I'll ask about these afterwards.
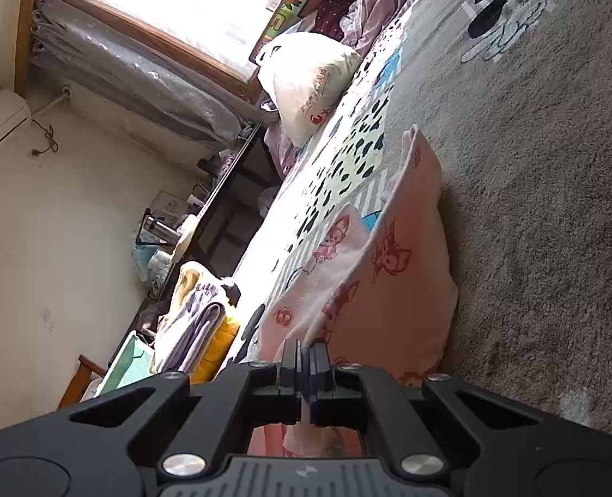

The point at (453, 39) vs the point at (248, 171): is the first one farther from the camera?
nope
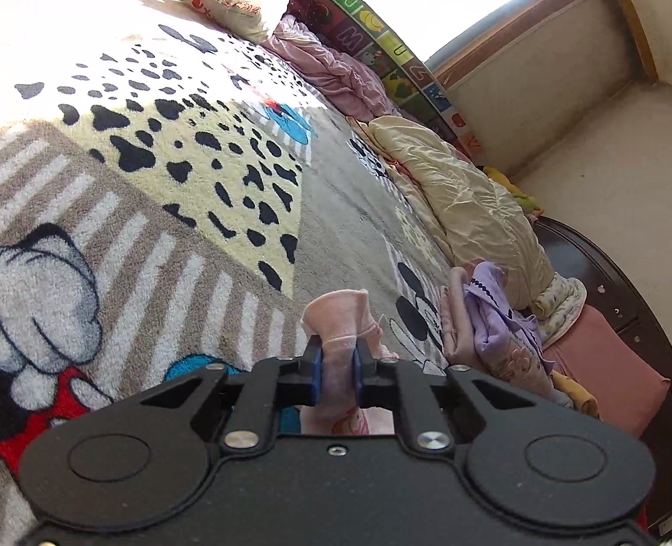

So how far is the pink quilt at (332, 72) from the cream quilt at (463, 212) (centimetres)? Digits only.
67.5
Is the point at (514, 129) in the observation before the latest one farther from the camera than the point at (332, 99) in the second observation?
nope
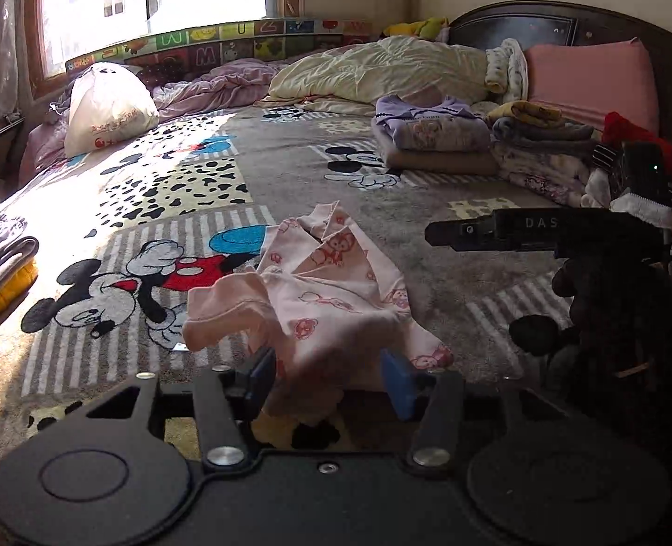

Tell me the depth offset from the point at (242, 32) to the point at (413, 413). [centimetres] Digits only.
-135.6
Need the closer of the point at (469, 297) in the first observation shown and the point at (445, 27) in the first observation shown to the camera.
point at (469, 297) in the first observation shown
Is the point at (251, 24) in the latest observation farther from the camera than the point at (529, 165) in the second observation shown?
nope
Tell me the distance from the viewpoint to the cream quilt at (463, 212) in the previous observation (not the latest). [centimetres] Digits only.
84.2
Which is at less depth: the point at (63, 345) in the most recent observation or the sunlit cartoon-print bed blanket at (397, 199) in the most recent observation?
point at (63, 345) in the most recent observation
